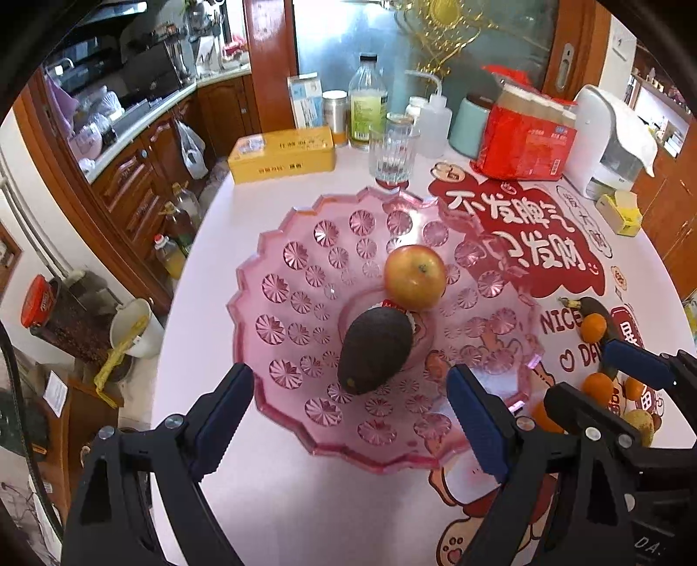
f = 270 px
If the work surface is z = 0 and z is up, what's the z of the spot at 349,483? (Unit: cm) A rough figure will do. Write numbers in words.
Zero centimetres
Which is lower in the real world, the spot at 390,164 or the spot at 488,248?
The spot at 390,164
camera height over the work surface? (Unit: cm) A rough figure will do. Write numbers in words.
Twenty-five centimetres
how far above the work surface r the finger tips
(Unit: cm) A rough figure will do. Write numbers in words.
Twelve centimetres
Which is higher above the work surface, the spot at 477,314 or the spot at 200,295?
The spot at 477,314
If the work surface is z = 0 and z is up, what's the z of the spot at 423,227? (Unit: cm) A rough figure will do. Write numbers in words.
Five centimetres
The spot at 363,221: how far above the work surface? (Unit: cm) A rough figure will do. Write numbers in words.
Four centimetres
